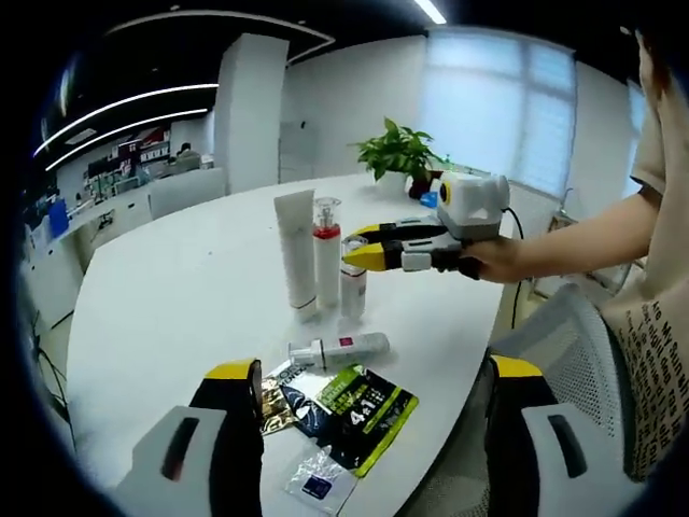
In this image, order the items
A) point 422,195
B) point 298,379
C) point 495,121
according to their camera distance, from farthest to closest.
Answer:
1. point 495,121
2. point 422,195
3. point 298,379

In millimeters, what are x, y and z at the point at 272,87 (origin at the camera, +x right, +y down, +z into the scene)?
(-1134, -2142, 1964)

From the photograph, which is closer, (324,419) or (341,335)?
(324,419)

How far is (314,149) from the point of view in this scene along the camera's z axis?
282.4cm

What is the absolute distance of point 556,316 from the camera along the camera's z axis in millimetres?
209

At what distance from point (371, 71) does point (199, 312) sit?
2.904 meters

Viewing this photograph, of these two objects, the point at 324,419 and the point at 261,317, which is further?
the point at 261,317

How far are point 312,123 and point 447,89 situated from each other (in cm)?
186.3

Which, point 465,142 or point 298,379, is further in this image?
point 465,142

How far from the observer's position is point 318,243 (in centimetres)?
30.5

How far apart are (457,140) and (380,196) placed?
148.4 cm

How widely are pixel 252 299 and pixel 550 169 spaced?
240.6cm

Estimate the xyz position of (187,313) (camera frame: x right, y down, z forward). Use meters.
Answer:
(-0.303, 0.084, 0.291)

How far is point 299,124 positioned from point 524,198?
3065 mm

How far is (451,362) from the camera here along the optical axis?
0.276 meters

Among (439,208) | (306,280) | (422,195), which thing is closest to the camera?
(439,208)

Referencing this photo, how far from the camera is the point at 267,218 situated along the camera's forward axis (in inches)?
26.71

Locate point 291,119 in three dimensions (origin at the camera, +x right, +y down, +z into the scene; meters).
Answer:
(-1.152, -2.229, 2.835)

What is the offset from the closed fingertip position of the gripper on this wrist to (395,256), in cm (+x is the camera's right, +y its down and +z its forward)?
(3.4, -5.9, 12.1)

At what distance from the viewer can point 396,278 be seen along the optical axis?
0.448 metres

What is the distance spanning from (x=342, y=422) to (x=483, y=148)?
7.636 feet

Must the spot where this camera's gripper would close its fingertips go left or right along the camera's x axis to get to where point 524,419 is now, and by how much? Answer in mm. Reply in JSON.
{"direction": "right", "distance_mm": 57}

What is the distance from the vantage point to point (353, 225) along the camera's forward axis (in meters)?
0.675

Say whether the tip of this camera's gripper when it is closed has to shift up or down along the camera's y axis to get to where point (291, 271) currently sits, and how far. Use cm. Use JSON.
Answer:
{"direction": "up", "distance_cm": 4.1}

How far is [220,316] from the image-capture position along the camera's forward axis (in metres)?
0.305

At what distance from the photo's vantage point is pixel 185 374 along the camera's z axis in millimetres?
201

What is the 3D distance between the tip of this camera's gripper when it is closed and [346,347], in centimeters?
14.2
